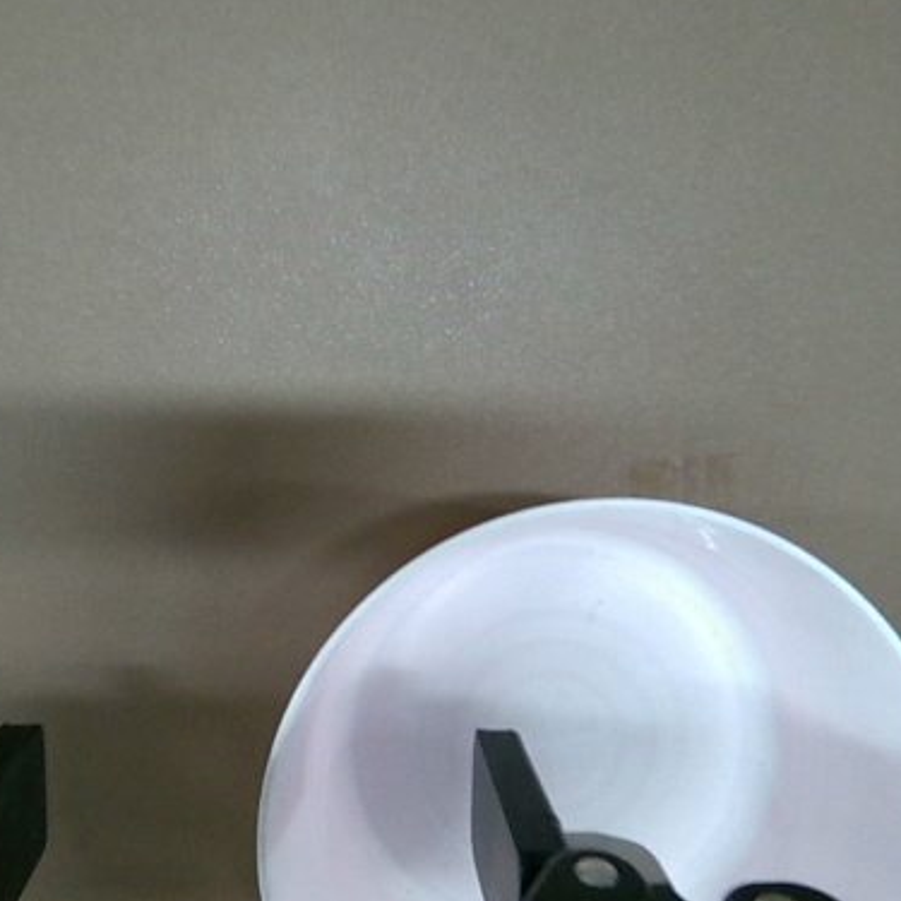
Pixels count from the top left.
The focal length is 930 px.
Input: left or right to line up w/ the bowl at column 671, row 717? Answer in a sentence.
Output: In the photo, the bowl at column 671, row 717 is found to the right of the gripper.
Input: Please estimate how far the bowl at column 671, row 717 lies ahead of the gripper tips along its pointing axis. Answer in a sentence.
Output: In the pointing direction, the distance still to close between the jaws and the bowl at column 671, row 717 is 3.1cm.
